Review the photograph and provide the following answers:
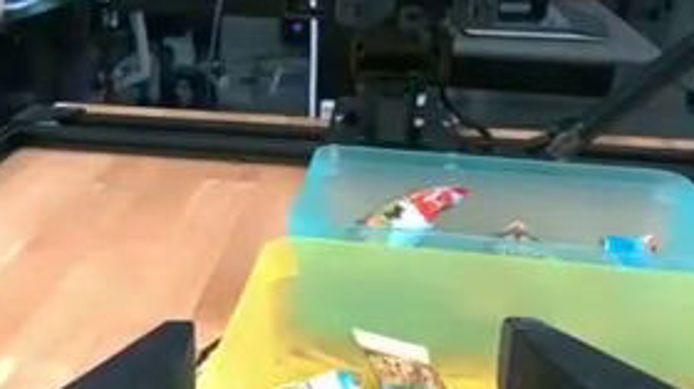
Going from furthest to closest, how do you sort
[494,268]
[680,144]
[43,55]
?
[43,55]
[680,144]
[494,268]

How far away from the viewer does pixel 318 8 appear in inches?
22.52

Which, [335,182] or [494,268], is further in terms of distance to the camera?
[335,182]

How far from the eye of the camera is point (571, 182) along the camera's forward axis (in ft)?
2.007

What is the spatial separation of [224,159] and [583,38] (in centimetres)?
60.1

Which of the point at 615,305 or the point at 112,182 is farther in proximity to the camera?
the point at 112,182

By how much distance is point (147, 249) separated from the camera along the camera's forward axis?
0.553 metres

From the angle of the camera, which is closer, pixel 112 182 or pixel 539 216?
pixel 539 216

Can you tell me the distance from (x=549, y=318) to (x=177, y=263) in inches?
9.55

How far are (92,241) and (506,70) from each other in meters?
0.607

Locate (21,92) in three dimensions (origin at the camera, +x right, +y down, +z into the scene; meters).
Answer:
(-0.770, -0.240, 1.818)

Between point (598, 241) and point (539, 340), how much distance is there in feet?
1.726

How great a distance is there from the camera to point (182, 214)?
62.0cm

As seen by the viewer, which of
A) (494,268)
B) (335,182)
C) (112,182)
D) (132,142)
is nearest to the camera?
(494,268)

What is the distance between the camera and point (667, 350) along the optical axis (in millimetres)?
426

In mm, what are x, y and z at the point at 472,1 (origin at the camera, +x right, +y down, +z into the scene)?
(81, -128, 550)

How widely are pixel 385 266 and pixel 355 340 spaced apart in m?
0.042

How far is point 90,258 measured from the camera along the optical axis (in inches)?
20.78

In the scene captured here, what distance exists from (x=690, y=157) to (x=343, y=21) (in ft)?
1.613

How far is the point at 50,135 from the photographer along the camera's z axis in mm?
768

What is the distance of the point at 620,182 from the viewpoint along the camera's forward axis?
0.611 meters

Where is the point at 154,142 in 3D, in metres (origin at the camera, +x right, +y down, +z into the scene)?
(-0.190, -0.051, 0.771)

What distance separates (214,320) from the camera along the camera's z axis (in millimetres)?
463
